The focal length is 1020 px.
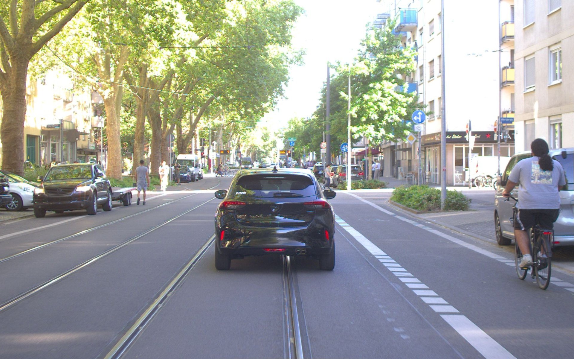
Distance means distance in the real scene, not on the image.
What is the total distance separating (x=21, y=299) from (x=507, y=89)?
2186 inches

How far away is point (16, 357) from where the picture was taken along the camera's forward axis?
26.8 ft

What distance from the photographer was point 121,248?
18.6 m

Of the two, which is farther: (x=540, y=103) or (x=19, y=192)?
(x=540, y=103)

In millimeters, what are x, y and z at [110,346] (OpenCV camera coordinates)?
(-1473, 1425, 8632)

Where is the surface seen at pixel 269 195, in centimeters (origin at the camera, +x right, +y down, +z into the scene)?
(-21, 27, 1379)

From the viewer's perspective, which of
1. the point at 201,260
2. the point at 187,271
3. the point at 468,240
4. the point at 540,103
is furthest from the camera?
the point at 540,103

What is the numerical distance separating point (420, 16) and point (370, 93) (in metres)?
16.0

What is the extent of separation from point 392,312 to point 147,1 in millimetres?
38197

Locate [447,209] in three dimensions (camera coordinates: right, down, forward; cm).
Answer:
(543, 111, 3434)

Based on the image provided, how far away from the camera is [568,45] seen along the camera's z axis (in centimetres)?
3925

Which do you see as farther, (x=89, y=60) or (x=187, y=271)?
(x=89, y=60)

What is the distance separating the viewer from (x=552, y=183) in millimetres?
12658

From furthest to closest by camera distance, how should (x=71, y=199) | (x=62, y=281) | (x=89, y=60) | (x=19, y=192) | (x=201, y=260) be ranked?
(x=89, y=60)
(x=19, y=192)
(x=71, y=199)
(x=201, y=260)
(x=62, y=281)

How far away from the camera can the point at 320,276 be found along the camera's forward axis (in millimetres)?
13821

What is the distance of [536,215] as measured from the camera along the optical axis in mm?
12804

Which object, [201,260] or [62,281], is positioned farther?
[201,260]

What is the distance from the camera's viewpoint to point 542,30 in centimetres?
4288

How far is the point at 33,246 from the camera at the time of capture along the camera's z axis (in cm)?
1921

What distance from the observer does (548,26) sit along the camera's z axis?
4182 cm

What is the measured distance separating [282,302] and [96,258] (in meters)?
5.93

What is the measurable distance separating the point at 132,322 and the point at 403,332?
2.63 meters

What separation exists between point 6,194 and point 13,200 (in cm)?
38
